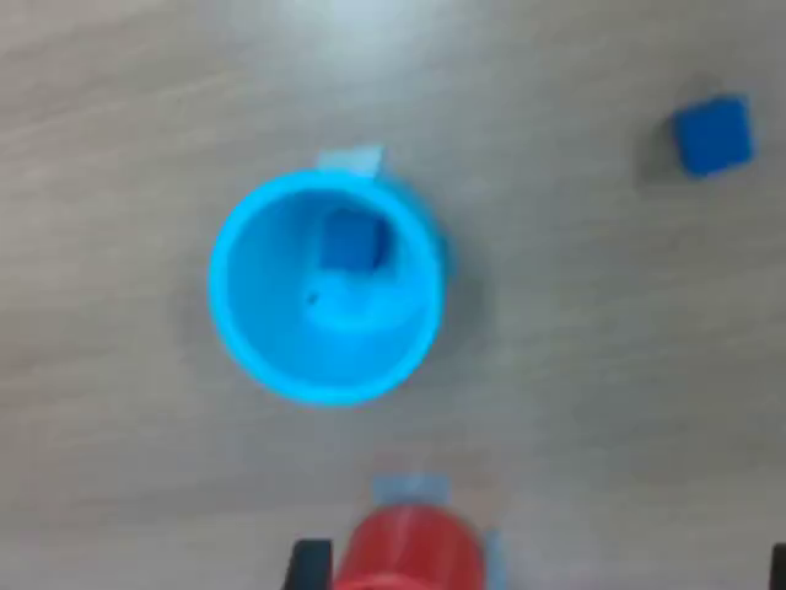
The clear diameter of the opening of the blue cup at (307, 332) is 9.3 centimeters.
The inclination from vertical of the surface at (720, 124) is 88 deg.
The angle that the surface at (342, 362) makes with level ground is 89 deg.
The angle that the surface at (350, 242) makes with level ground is 12 deg.
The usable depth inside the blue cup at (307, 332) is 7.0 centimeters.
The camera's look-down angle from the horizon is 70 deg.
